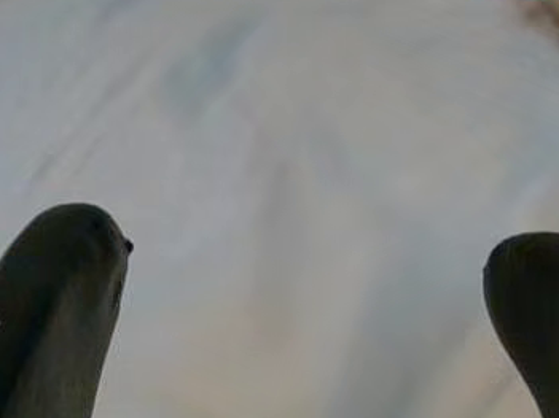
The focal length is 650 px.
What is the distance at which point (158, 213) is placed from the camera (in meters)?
0.235

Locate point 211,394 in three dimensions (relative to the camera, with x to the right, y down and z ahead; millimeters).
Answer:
(-18, 49, 170)

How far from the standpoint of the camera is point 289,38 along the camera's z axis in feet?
1.423

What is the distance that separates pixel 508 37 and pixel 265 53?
185 mm

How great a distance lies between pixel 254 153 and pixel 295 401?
133 mm

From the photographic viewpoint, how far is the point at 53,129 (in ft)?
0.955

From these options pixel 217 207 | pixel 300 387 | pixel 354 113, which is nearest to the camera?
pixel 300 387

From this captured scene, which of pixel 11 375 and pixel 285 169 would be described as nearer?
pixel 11 375

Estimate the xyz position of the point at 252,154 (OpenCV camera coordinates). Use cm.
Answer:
(-1.2, -2.3, 27.9)

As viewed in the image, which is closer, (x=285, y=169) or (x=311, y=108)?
(x=285, y=169)

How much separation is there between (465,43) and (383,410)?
334 millimetres

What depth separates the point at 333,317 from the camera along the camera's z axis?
19.6 centimetres

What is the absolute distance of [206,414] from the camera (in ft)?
0.544

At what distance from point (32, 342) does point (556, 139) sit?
0.971ft

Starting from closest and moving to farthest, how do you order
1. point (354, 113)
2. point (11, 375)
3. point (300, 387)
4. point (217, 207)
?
point (11, 375) → point (300, 387) → point (217, 207) → point (354, 113)

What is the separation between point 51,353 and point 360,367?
12.7cm

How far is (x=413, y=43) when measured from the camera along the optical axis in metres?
0.438

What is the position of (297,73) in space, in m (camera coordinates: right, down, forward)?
(0.010, -0.078, 0.375)

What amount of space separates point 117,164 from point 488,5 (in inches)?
15.63

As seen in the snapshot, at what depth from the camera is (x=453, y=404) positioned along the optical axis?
0.178 meters

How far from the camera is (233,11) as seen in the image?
48.6 centimetres

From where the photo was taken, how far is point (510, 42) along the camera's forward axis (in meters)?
0.453

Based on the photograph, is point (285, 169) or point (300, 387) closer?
point (300, 387)
